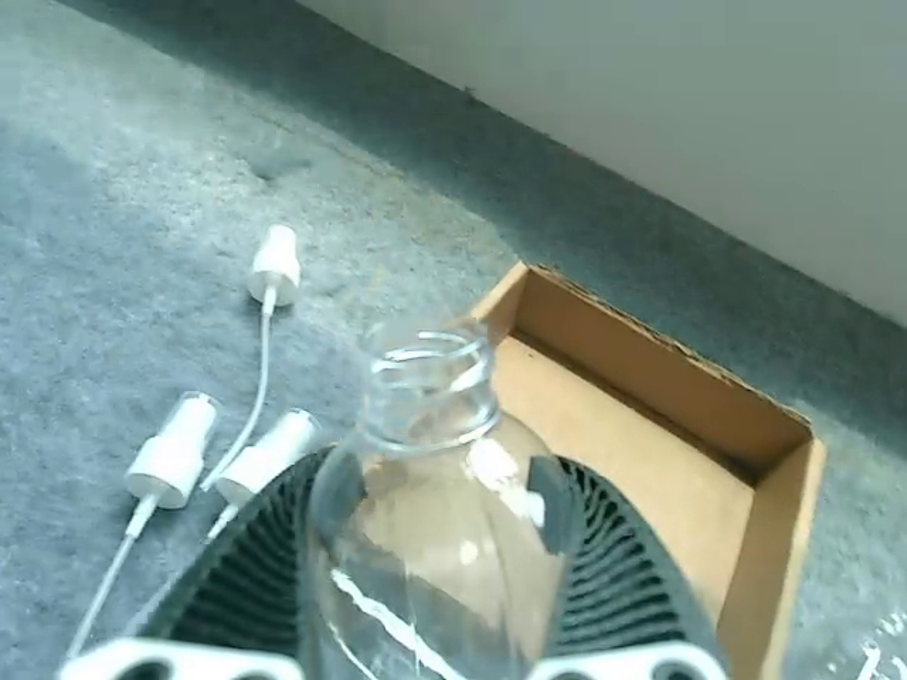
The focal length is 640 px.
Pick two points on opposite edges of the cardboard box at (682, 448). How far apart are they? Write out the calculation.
Physical size ≈ 17.0 cm
Endpoints: (529, 266), (797, 583)
Size in pixels = √((797 - 529)² + (583 - 266)²) = 415 px
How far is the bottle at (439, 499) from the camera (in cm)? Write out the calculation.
Physical size ≈ 4.2 cm
Endpoints: (311, 499), (571, 501)
Size in pixels = √((571 - 311)² + (501 - 499)²) = 260 px
Depth = focal length · physical size / size in pixels = 640 · 4.2 / 260 = 10.3 cm
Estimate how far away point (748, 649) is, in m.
0.218
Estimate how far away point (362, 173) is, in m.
0.388
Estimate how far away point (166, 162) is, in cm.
35.6
